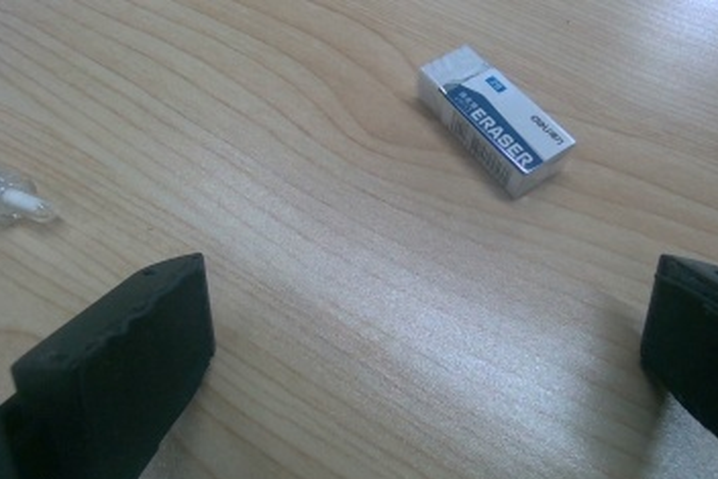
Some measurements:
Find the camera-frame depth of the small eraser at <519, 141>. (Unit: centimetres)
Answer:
10.9 cm.
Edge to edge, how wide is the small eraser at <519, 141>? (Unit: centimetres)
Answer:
1.9 cm.
